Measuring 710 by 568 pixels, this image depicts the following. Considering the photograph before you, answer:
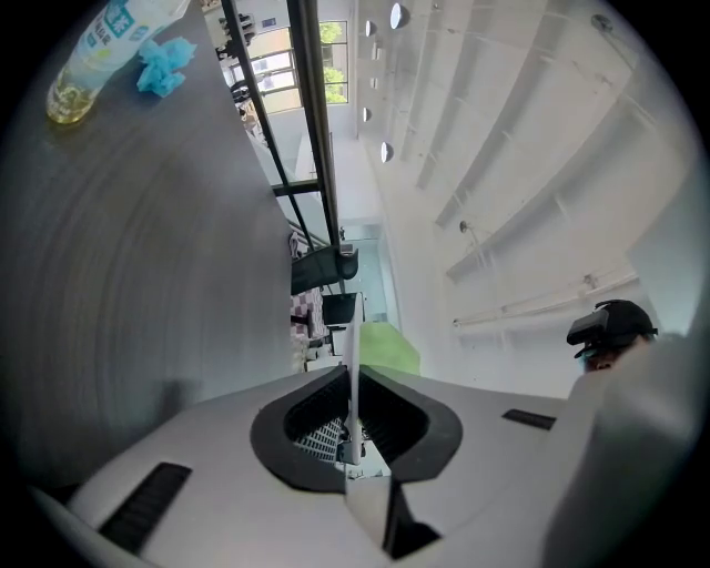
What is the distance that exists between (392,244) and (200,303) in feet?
14.252

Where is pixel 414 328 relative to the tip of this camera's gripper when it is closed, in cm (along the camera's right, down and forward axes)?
(154.2, 106.9, 390.3)

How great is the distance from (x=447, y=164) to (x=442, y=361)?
4.618 metres

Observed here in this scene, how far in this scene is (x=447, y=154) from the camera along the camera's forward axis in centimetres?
280.2

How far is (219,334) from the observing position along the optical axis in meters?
0.311

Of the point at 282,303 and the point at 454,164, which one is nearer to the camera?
the point at 282,303

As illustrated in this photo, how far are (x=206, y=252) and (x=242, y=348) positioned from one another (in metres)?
0.267

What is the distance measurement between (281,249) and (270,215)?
0.574 ft

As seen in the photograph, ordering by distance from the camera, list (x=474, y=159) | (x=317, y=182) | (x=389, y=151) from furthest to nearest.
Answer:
(x=389, y=151)
(x=474, y=159)
(x=317, y=182)

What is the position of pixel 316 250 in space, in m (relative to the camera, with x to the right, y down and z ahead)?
(-0.224, -0.214, 1.015)

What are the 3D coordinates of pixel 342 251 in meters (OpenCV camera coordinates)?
(-0.071, -0.224, 1.111)

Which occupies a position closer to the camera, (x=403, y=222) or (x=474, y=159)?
(x=474, y=159)

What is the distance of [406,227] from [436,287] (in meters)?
1.742

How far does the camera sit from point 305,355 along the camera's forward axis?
357.9 centimetres

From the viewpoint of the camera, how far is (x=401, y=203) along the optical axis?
427.9 cm

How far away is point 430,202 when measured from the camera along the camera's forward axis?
149.15 inches

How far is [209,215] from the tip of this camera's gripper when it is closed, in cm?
43.2

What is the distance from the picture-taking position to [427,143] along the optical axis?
3.116m

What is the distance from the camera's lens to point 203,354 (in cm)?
25.3

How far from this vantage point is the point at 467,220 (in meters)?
2.831

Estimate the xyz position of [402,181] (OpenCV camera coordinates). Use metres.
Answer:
(1.414, -2.967, 4.270)

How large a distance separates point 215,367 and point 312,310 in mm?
1151

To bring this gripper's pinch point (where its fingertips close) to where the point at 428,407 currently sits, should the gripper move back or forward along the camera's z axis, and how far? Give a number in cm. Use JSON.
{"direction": "back", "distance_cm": 5.2}

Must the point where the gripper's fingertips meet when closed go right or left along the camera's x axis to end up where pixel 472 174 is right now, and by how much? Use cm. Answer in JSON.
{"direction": "right", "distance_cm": 222.4}

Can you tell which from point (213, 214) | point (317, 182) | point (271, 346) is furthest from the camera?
point (317, 182)

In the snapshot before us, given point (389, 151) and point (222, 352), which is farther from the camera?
point (389, 151)

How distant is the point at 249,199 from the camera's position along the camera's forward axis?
467mm
